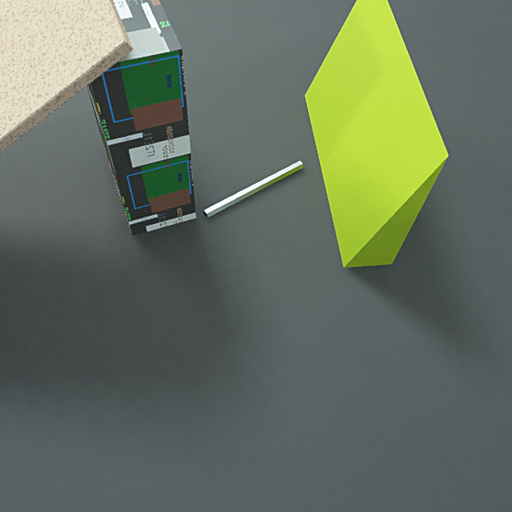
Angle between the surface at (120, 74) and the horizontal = 90°
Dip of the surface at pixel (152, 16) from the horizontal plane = 0°
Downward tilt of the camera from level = 58°
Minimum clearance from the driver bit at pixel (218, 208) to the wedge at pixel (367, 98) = 1 cm
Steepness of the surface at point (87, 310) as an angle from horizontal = 0°
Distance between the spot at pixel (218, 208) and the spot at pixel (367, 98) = 9 cm
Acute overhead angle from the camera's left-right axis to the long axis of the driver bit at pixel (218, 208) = 35°
